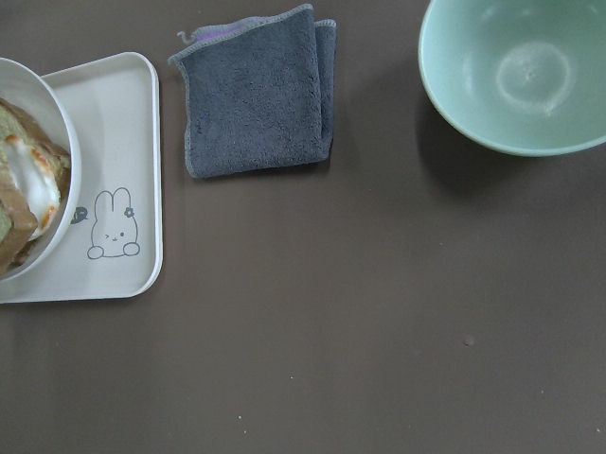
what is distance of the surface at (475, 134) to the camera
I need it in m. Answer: 0.246 m
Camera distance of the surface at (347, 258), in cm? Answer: 32.3 cm
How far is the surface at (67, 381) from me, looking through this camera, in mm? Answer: 404 mm
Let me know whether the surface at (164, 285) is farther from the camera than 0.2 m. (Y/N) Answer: Y
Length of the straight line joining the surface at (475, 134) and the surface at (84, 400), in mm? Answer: 392 mm
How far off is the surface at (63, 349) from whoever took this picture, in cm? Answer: 41.0 cm
